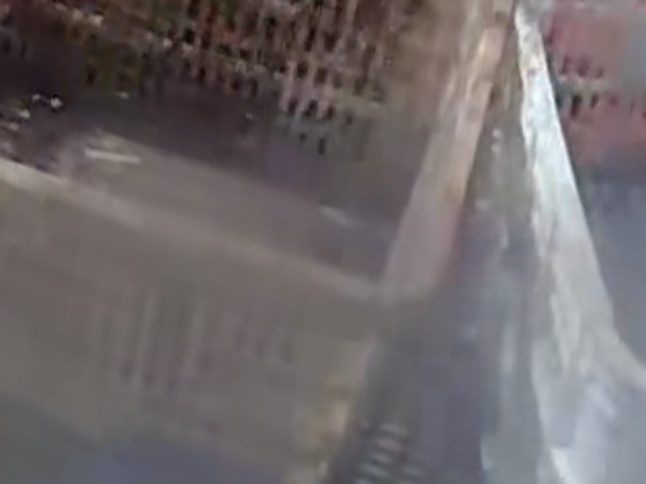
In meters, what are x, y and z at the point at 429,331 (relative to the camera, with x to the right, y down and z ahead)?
(0.070, 0.059, 0.860)

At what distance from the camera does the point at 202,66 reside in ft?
3.349

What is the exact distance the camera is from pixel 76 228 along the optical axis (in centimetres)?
71.6

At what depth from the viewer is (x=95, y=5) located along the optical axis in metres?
0.968

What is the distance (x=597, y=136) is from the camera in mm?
1192

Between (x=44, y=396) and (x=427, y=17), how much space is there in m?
0.399

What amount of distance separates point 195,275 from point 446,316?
0.177 metres

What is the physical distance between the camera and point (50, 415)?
87.9 centimetres

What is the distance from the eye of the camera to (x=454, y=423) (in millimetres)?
910

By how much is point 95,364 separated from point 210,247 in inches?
4.76

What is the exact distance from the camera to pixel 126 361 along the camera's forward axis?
32.29 inches

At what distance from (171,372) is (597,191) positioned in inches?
19.59

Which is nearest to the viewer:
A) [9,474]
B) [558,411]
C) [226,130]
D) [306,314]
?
[558,411]

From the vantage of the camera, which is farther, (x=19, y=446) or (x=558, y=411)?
(x=19, y=446)

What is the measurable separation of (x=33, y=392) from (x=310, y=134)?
13.02 inches

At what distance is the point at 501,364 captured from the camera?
2.902ft

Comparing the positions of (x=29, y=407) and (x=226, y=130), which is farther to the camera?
(x=226, y=130)

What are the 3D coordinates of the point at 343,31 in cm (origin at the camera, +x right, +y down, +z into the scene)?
(1.6, -16.3, 98.5)

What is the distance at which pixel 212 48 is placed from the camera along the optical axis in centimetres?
101.8

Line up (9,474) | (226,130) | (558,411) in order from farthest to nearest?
(226,130)
(9,474)
(558,411)

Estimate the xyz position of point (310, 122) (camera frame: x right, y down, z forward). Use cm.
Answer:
(-1.0, -9.9, 104.6)

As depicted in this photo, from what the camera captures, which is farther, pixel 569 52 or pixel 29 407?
pixel 569 52

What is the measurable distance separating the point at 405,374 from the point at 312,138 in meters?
0.262
